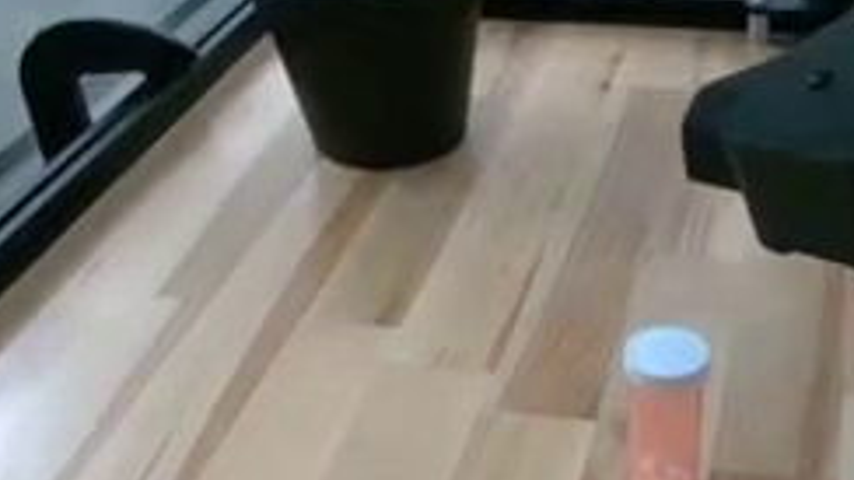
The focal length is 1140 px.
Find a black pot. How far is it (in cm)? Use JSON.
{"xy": [376, 40], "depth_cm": 52.1}
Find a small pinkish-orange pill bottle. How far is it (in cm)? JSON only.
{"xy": [663, 359], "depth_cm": 34.6}
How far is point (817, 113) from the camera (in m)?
0.248
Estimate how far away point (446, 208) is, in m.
0.542
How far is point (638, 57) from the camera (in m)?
0.669
